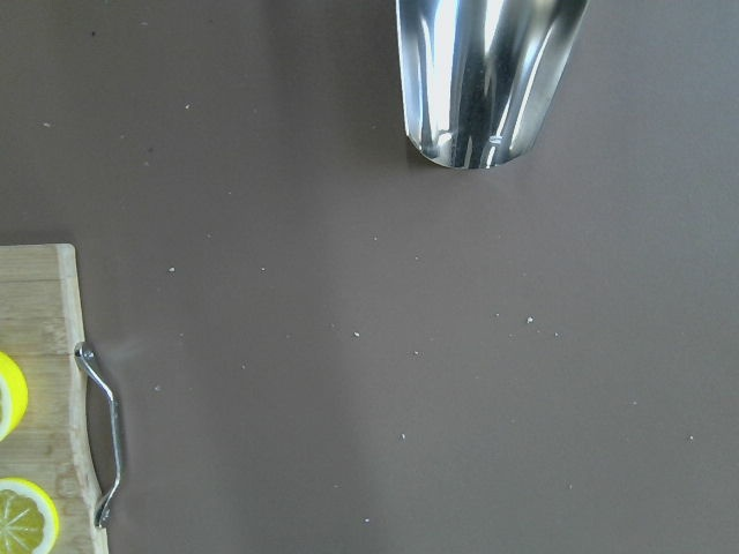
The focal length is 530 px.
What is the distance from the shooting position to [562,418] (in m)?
0.321

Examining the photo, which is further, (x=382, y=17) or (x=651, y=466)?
(x=651, y=466)

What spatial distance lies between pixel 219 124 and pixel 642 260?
0.257 meters

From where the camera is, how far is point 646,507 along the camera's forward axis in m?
0.325

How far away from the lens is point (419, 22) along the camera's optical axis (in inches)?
10.72

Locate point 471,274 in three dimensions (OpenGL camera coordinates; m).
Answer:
(0.059, 0.001, -0.313)

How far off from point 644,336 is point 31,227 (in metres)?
0.372

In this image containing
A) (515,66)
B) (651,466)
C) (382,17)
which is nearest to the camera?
(515,66)

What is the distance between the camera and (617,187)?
30.3 cm

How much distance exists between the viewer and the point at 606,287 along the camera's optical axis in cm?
31.0

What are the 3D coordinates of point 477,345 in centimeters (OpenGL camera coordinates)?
(6.3, -4.2, -31.8)

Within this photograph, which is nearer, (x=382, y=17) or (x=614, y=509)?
(x=382, y=17)

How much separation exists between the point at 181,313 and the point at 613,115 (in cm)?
27.6

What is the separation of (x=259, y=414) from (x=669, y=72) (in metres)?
0.309

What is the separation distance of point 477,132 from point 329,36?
0.328 feet

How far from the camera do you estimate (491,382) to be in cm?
32.0

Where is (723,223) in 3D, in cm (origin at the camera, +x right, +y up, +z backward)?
(20.0, 3.0, -30.2)

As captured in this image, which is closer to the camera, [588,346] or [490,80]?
[490,80]

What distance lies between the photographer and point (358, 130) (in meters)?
0.307

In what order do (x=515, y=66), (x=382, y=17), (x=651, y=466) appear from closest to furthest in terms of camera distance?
(x=515, y=66) → (x=382, y=17) → (x=651, y=466)

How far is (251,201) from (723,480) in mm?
329

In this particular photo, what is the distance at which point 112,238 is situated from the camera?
32.2cm

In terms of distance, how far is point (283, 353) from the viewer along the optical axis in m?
0.325
